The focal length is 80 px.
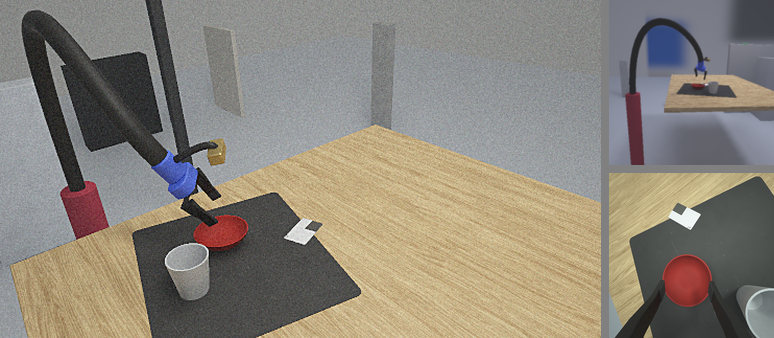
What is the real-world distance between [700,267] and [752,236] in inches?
5.81

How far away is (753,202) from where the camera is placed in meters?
0.219

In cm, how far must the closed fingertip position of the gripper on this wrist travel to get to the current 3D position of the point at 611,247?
31.8

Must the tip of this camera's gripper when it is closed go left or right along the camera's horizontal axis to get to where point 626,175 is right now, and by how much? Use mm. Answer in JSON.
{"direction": "left", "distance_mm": 241}

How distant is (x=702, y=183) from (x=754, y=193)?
0.147 meters

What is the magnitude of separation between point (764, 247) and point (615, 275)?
17.02 inches

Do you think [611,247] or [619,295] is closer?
[619,295]

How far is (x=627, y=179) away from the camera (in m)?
0.316

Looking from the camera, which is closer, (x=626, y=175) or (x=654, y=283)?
(x=654, y=283)

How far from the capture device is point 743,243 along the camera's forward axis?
0.692ft

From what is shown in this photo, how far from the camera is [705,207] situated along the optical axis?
243mm

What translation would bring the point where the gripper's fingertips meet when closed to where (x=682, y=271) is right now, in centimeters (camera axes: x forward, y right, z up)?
(9.6, -1.9, 0.5)

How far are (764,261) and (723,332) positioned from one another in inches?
7.45

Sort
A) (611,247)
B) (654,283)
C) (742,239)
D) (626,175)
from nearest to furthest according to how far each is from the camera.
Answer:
(742,239)
(654,283)
(611,247)
(626,175)

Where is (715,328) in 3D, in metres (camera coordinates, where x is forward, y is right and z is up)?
(0.198, 0.056, -0.170)

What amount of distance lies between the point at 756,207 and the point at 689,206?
17.7 cm

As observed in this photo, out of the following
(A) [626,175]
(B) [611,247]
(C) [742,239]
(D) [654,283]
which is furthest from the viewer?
(A) [626,175]

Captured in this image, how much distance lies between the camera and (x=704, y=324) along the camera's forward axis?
0.203 meters

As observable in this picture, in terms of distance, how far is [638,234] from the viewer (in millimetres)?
273

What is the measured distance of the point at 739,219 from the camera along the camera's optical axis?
0.724 feet

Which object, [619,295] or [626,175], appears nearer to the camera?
[619,295]

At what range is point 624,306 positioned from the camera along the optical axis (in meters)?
0.250

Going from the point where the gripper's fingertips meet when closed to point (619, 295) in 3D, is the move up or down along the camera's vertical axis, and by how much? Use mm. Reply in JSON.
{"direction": "down", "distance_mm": 74}

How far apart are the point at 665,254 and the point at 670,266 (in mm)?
49

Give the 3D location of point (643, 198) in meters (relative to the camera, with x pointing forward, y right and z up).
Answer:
(0.289, -0.164, 0.193)

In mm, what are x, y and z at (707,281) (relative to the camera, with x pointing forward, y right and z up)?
(197, 37, -62)

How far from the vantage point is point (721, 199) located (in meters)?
0.237
